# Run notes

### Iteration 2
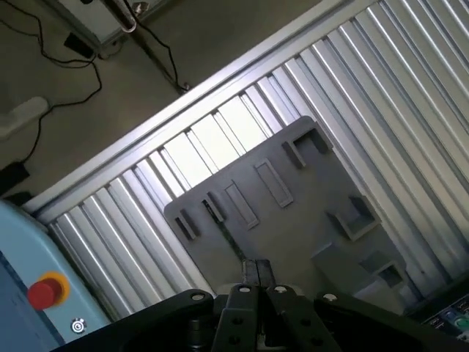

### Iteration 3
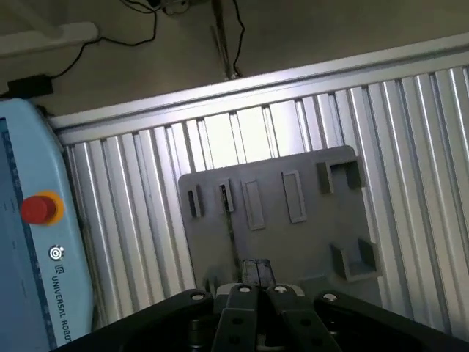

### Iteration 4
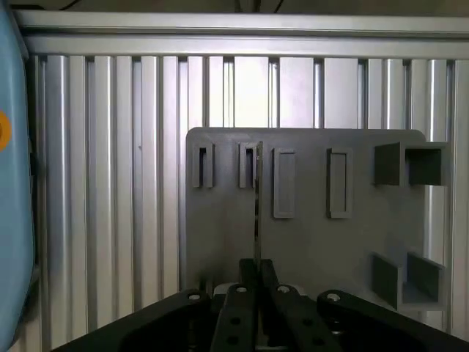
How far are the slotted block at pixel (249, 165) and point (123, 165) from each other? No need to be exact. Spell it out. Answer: eleven centimetres
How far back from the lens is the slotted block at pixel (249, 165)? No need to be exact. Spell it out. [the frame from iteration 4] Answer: twenty-four centimetres
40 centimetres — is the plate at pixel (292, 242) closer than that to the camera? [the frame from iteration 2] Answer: yes
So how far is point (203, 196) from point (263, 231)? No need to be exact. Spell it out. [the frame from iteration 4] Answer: six centimetres
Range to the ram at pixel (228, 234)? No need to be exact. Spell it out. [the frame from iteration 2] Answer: thirty-four centimetres
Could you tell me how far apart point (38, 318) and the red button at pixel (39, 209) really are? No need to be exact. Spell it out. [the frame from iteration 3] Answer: thirteen centimetres
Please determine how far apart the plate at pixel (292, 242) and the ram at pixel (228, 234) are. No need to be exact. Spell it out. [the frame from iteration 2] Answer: seven centimetres
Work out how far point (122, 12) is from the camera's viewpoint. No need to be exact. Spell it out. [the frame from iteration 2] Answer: forty centimetres
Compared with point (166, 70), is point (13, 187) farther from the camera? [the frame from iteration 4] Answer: no
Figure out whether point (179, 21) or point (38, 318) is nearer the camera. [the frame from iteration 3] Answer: point (38, 318)
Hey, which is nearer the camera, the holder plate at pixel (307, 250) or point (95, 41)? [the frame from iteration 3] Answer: the holder plate at pixel (307, 250)
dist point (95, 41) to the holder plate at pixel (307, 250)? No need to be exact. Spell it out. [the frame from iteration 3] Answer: one hundred twenty-eight centimetres
